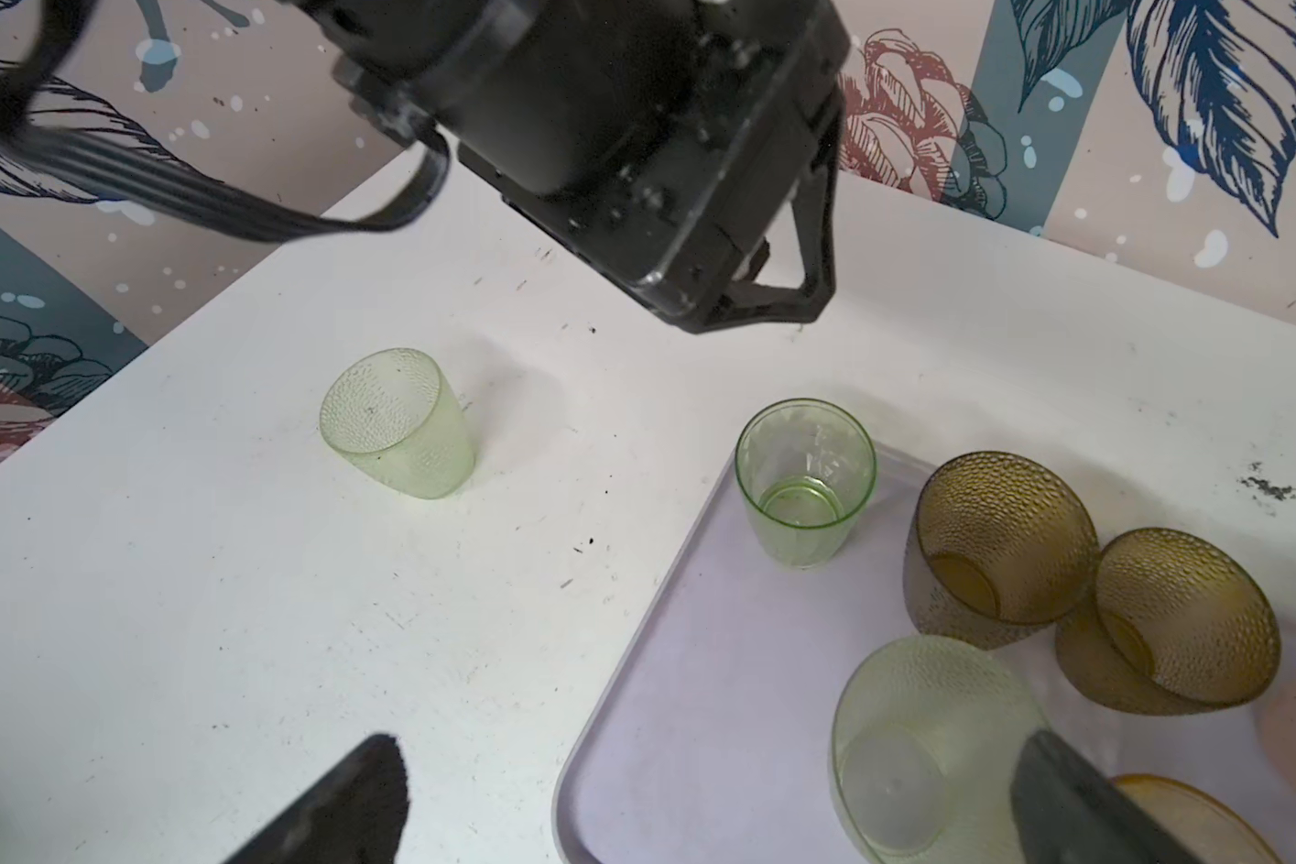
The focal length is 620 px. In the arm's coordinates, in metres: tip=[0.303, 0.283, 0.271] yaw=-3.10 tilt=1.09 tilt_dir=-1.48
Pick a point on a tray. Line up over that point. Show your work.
Tray: at (699, 833)
Where the gripper would land: (755, 845)
Error right in the picture ~ -0.027 m
Error up in the picture ~ 0.004 m
Picture right, in the arm's axes = (cos(yaw), sin(yaw)) = (cos(-3.10), sin(-3.10)) = (-0.999, -0.042)
Picture up, in the arm's axes = (-sin(yaw), cos(yaw)) = (0.042, -0.999)
Move = error right * picture right + error up * picture up = -0.027 * (-0.999, -0.042) + 0.004 * (0.042, -0.999) = (0.027, -0.003) m
Target = tip + move = (0.303, 0.283) + (0.027, -0.003) = (0.330, 0.280) m
Distance to move = sqrt(0.027**2 + (-0.003)**2) = 0.027 m
Lined up before the move (within 0.02 m)? 0.027 >= 0.02, so no
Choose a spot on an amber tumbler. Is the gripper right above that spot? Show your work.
Amber tumbler: at (1004, 542)
Where the gripper would land: (755, 845)
Error right in the picture ~ 0.140 m
Error up in the picture ~ 0.123 m
Picture right, in the arm's axes = (cos(yaw), sin(yaw)) = (cos(-3.10), sin(-3.10)) = (-0.999, -0.042)
Picture up, in the arm's axes = (-sin(yaw), cos(yaw)) = (0.042, -0.999)
Move = error right * picture right + error up * picture up = 0.140 * (-0.999, -0.042) + 0.123 * (0.042, -0.999) = (-0.135, -0.129) m
Target = tip + move = (0.303, 0.283) + (-0.135, -0.129) = (0.168, 0.154) m
Distance to move = sqrt((-0.135)**2 + (-0.129)**2) = 0.187 m
Lined up (within 0.02 m)? 0.187 >= 0.02, so no
